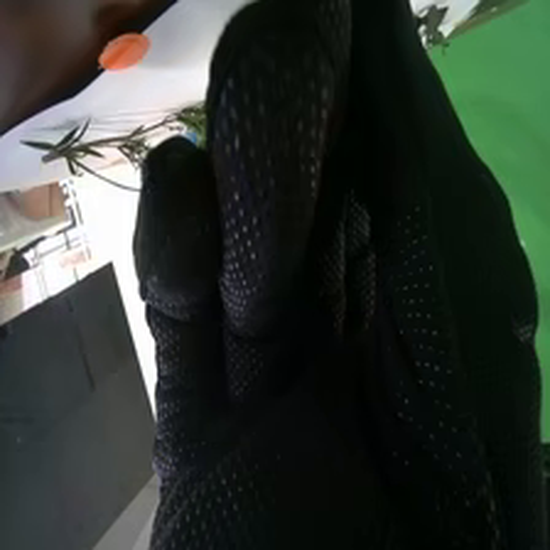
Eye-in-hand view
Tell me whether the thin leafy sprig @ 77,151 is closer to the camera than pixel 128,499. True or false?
True.
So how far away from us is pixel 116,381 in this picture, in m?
It's about 0.718 m away.
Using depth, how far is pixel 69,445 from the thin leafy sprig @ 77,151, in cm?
I get 67.3 cm.
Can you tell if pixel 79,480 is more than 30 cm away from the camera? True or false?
True.
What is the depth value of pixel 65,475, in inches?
Close to 24.3 in.
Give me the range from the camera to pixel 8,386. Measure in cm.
55.8 cm, roughly.
